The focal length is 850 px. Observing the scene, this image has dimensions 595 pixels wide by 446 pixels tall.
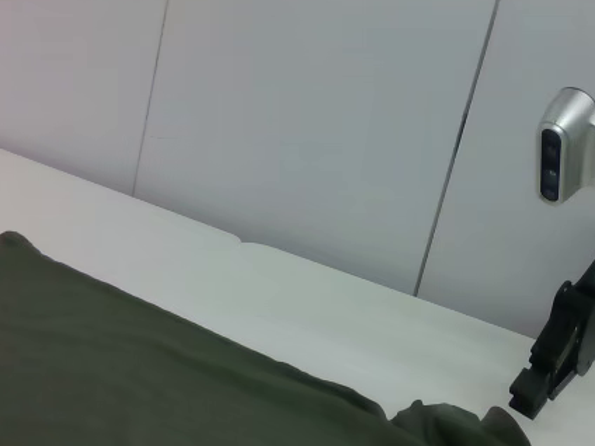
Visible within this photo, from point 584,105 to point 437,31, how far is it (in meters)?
0.29

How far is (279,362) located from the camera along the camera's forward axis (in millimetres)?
616

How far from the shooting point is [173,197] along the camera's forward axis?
101.1cm

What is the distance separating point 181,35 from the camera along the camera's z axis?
98.0 cm

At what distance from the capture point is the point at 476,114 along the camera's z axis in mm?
873

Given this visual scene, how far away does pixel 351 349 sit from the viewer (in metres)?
0.69

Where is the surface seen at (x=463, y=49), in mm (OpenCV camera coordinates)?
(169, -176, 869)

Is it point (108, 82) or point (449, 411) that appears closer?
point (449, 411)

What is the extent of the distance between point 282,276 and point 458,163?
218mm

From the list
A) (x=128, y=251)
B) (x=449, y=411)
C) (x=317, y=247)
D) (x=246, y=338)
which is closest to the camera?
(x=449, y=411)

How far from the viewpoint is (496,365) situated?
2.437ft

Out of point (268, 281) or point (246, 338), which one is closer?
point (246, 338)

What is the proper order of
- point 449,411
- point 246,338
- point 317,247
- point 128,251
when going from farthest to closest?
point 317,247 > point 128,251 > point 246,338 > point 449,411

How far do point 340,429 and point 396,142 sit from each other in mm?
438

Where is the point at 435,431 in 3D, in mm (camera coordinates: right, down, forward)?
(87, 132, 532)

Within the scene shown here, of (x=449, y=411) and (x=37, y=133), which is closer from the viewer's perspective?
(x=449, y=411)

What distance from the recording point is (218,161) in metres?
0.98

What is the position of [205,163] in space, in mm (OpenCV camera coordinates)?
(-105, -68, 990)

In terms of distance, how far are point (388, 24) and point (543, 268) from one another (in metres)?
0.30

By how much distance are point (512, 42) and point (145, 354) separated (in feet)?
1.63

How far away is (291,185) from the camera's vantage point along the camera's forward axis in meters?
0.95

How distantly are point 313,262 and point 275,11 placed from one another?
0.28m

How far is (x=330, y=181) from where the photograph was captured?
93.8 cm
